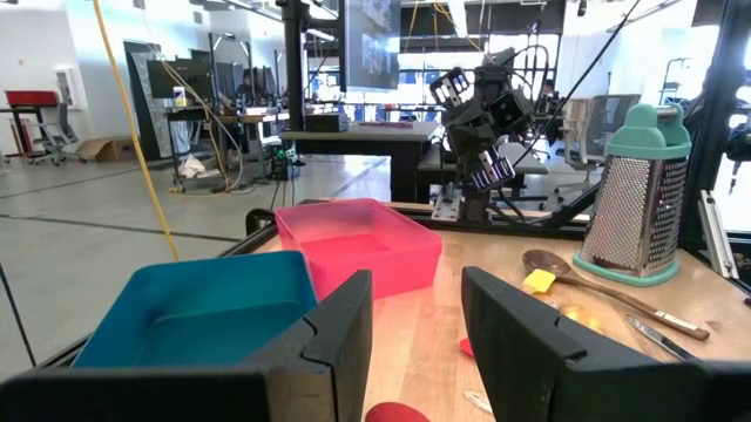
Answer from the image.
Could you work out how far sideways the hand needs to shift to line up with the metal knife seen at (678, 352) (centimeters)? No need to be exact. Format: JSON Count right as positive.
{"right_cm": 29}

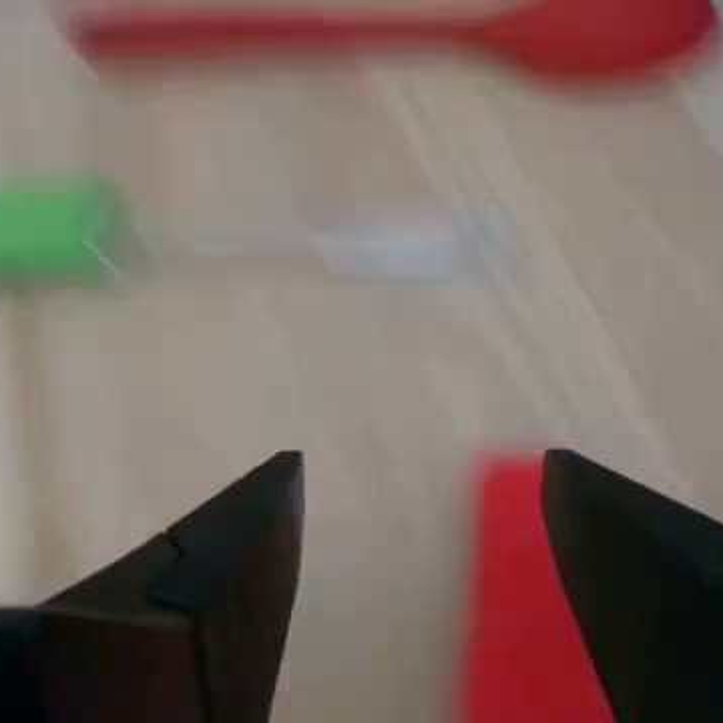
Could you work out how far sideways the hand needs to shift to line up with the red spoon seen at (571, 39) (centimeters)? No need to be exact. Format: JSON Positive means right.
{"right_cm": 5}

